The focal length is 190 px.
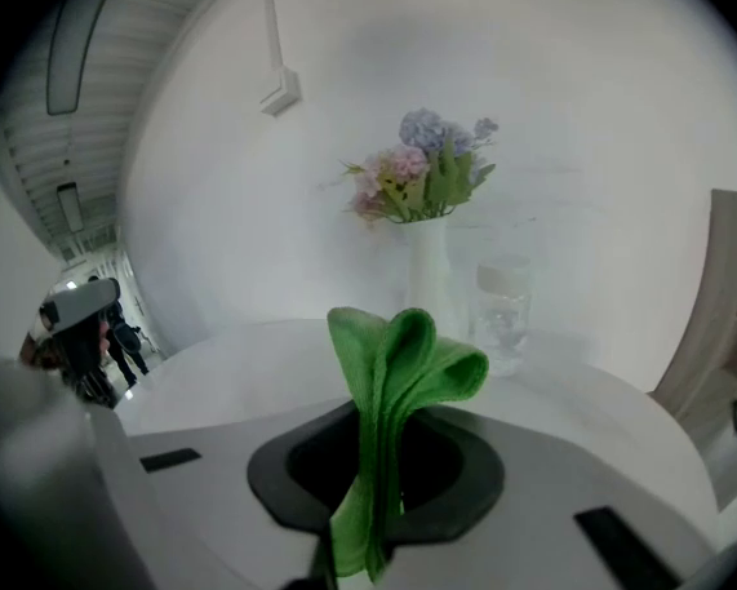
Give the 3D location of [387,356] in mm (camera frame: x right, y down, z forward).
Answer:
(9, 30, 92)

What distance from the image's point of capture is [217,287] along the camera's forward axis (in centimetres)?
70.2

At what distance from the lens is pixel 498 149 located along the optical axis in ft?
0.795

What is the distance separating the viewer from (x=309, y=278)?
1.618ft

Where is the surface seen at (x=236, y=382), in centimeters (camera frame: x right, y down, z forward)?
(-27.0, 17.5, 33.8)

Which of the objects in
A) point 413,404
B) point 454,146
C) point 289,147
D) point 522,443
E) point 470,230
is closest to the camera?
point 522,443

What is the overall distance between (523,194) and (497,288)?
217mm

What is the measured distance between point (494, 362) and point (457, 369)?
17.1cm

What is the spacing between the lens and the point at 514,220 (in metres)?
0.276

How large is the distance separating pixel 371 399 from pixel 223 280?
80.9 centimetres

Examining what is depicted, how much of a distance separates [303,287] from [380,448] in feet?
1.574

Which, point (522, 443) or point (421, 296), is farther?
point (421, 296)

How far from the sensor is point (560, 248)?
25.6cm

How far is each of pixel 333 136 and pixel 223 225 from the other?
464 millimetres

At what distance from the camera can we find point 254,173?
43.4cm

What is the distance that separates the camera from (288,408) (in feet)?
0.837

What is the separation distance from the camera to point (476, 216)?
0.985ft

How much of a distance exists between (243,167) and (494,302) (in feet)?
2.143

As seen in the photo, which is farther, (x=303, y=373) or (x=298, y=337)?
(x=298, y=337)

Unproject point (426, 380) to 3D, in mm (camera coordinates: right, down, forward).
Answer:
(27, 41, 86)

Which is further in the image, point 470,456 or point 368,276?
point 368,276

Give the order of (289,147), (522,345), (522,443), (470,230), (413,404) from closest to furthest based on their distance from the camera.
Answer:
(522,443) → (413,404) → (522,345) → (470,230) → (289,147)

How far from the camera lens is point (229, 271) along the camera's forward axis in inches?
24.68
